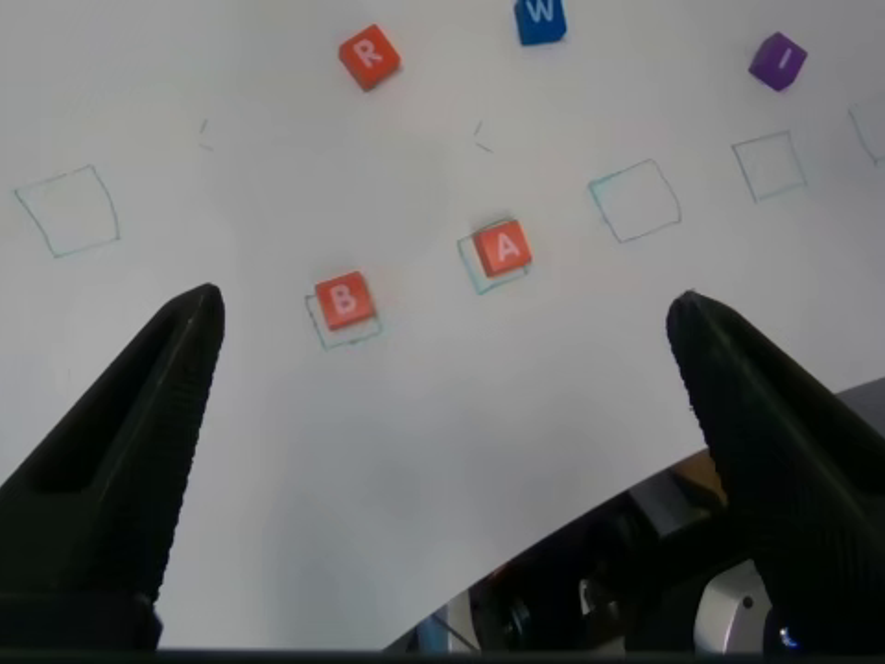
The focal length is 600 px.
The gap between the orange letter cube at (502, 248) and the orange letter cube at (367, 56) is 4.7 inches.
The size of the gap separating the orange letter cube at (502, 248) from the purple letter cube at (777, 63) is 9.1 inches.
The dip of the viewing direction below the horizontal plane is 76 deg.
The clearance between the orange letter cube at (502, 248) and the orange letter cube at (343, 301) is 3.1 inches.
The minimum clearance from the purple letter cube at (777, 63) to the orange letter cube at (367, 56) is 10.7 inches.
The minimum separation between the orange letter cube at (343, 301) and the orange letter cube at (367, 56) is 4.9 inches.
